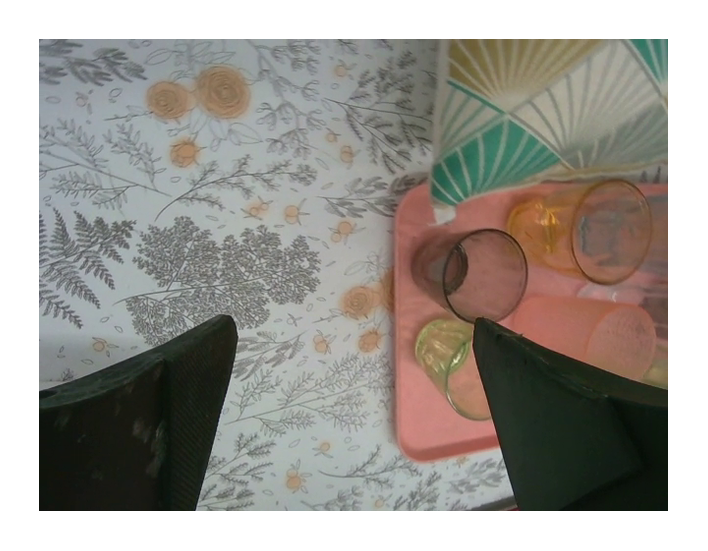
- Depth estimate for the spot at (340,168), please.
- 33 centimeters
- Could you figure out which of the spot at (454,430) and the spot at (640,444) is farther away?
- the spot at (454,430)
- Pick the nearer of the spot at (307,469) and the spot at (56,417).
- the spot at (56,417)
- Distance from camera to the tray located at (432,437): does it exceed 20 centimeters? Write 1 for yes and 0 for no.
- 1
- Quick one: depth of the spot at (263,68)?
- 30 centimeters
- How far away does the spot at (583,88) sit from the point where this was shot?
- 24 centimeters
